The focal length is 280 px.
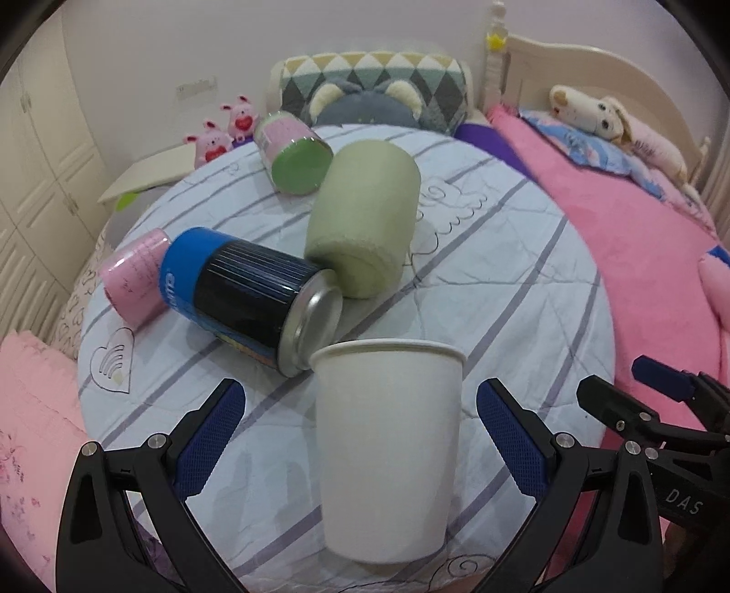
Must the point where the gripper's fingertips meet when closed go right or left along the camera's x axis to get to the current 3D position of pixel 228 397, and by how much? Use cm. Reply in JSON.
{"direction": "left", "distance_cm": 4.9}

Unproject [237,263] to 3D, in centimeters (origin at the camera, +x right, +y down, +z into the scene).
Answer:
(-6.3, -1.9, 13.7)

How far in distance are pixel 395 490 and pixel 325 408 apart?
1.62 inches

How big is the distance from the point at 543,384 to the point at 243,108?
950 mm

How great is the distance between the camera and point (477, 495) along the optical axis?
112mm

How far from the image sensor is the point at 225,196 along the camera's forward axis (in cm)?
28.2

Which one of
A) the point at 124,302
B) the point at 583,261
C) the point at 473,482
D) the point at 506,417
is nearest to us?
the point at 506,417

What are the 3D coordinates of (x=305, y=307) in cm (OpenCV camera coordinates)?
(-2.5, 0.3, 12.7)

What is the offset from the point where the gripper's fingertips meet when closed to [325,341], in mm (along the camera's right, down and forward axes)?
(-19, -11, 29)

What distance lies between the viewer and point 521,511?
0.333 feet

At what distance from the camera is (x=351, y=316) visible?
185 mm

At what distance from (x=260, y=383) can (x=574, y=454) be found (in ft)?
0.524

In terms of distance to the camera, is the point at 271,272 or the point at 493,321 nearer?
the point at 271,272

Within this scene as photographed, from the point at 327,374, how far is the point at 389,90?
0.896m

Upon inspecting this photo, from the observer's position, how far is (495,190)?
0.865 feet

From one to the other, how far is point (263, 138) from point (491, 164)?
0.276m

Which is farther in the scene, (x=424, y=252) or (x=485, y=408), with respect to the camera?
(x=424, y=252)

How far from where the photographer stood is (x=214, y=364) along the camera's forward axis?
0.540ft

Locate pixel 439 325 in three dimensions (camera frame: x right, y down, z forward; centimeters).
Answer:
(5.1, 1.7, 17.5)

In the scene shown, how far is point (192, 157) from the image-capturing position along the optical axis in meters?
0.964

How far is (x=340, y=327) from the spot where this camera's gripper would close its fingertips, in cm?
5.4

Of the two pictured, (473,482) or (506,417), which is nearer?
(506,417)

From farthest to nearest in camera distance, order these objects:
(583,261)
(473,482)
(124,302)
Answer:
(583,261), (124,302), (473,482)

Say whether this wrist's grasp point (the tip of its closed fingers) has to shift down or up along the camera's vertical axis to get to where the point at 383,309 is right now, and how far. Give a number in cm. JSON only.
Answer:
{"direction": "up", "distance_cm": 2.9}

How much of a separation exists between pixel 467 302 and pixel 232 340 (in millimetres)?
150

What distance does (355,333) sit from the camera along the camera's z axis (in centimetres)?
17.8

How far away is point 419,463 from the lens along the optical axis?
0.277 ft
